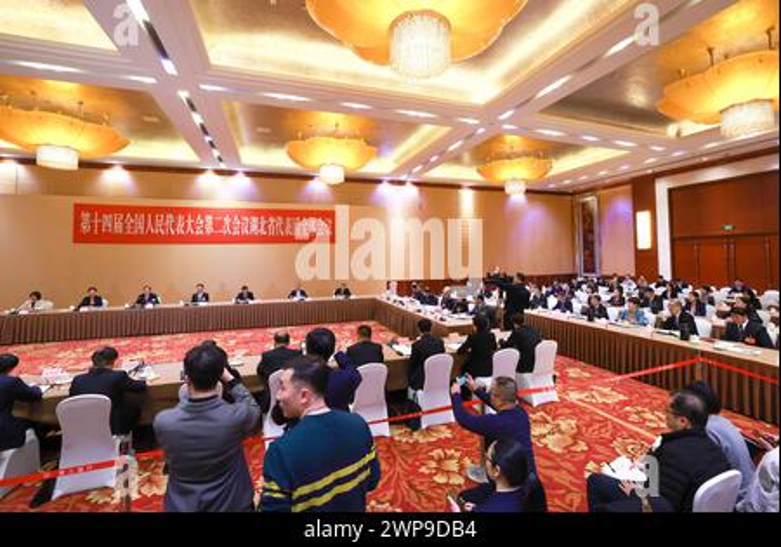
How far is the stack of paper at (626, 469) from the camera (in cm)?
207.4
